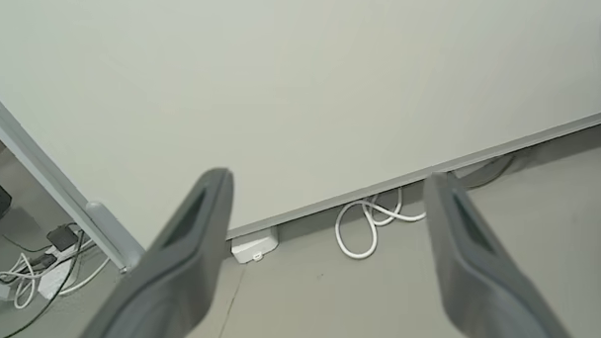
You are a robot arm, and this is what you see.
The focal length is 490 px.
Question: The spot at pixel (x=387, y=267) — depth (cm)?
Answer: Estimated at 80.1cm.

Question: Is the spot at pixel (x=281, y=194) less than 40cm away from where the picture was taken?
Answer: No.

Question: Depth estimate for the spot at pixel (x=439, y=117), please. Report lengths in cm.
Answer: Estimated at 76.6cm.

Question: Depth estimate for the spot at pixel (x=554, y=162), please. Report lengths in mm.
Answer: Its depth is about 802mm.

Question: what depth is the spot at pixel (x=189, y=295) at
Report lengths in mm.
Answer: Roughly 84mm from the viewpoint.

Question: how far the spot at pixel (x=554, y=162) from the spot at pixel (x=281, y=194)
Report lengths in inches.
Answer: roughly 19.1in

